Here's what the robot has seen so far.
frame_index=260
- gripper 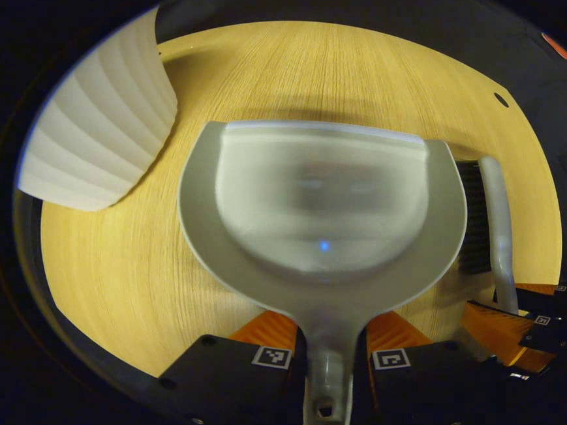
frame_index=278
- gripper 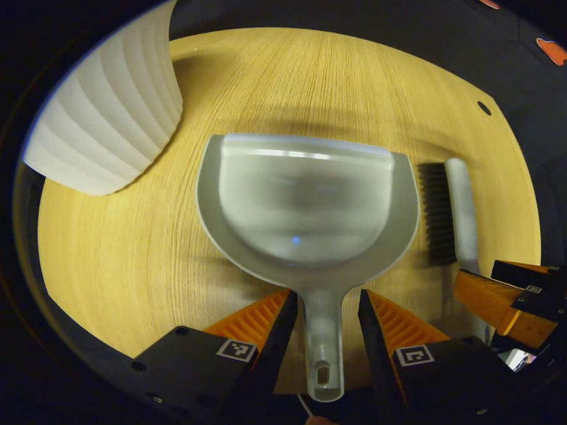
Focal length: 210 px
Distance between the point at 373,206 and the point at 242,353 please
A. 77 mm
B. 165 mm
B.
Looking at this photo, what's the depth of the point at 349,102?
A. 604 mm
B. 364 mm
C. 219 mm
C.
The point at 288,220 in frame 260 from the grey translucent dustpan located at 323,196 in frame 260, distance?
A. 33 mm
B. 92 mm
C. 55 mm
A.
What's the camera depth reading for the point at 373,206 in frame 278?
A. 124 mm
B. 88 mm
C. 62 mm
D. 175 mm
D.
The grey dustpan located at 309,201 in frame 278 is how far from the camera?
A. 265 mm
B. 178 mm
B.
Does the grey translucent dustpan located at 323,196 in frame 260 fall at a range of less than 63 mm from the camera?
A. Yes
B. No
B.
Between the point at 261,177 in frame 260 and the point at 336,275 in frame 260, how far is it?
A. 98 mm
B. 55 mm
A.
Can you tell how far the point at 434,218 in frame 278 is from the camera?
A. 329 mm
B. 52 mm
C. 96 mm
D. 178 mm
D.
